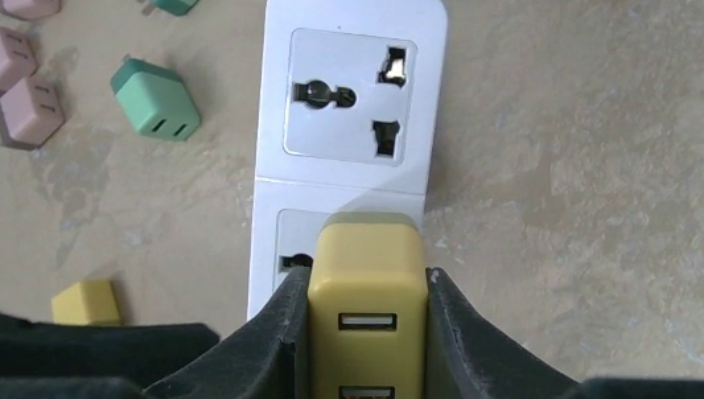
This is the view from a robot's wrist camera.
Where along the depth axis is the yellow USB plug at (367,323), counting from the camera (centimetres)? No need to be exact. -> 12 centimetres.
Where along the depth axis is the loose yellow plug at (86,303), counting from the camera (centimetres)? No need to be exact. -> 40 centimetres.
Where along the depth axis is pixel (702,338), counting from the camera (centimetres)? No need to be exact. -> 24 centimetres.
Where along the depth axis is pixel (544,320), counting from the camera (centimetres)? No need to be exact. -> 27 centimetres.
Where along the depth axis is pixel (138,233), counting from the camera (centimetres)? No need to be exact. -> 41 centimetres.
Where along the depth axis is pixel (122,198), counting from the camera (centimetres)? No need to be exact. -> 42 centimetres.
